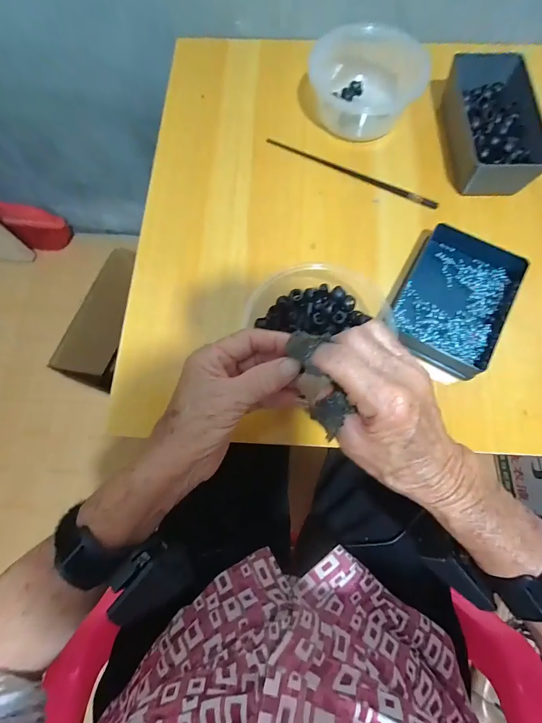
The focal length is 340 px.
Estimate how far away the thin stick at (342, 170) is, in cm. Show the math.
Opposite edges: (265, 139), (437, 207)
Real size ≈ 23.5 cm
Size in the image = sqrt((437 - 265)^2 + (207 - 139)^2) = 185 px
Depth = focal length * real size / size in the image = 340 * 23.5 / 185 = 43.2 cm
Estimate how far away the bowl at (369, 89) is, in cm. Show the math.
Opposite edges: (308, 77), (430, 77)
Real size ≈ 16.0 cm
Size in the image = 430 - 308 = 122 px
Depth = focal length * real size / size in the image = 340 * 16.0 / 122 = 44.6 cm
